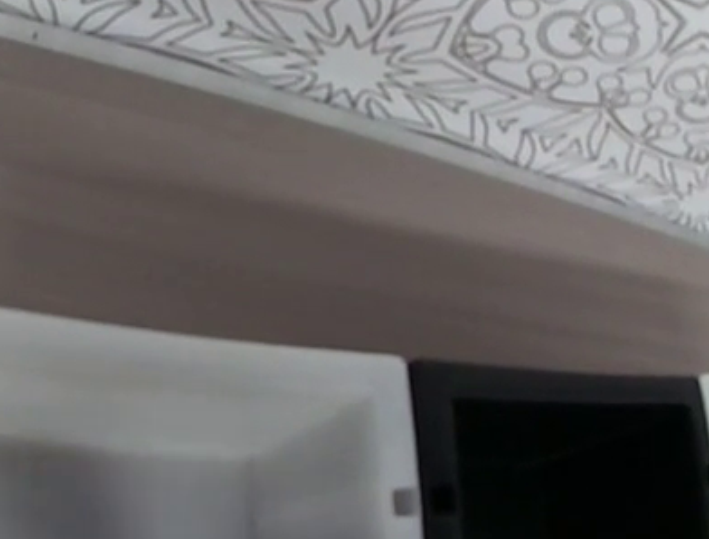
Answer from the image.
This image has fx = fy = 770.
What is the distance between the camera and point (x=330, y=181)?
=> 29.6 cm
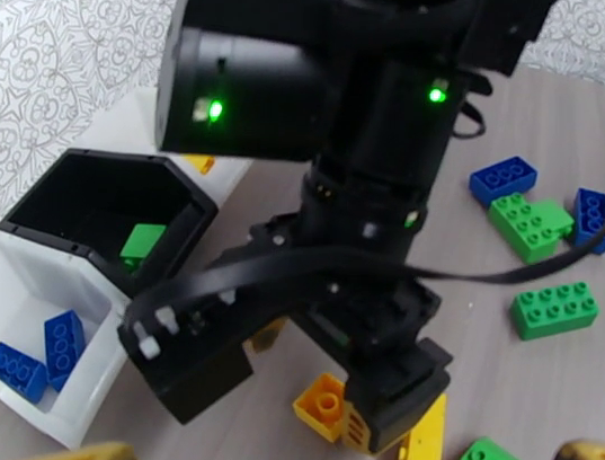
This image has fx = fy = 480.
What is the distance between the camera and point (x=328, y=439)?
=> 27.8 cm
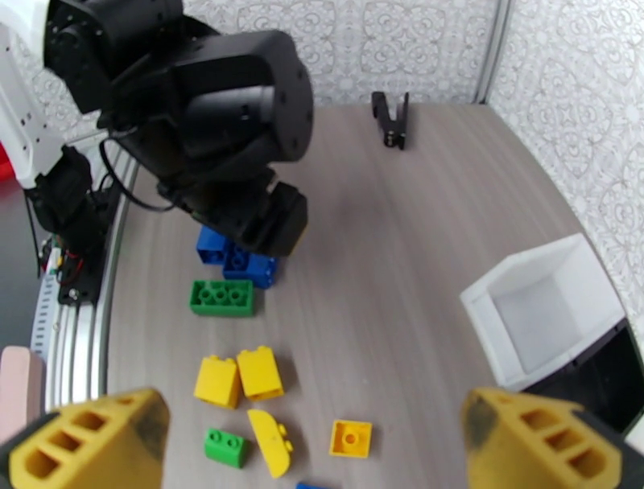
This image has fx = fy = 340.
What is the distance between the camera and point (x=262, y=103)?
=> 13.8 cm
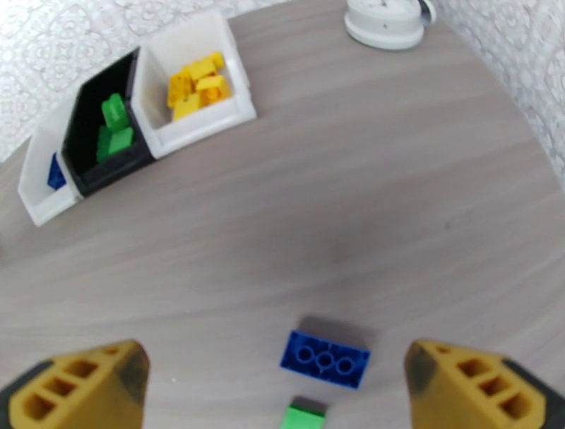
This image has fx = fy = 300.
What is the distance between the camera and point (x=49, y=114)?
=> 34.4 cm
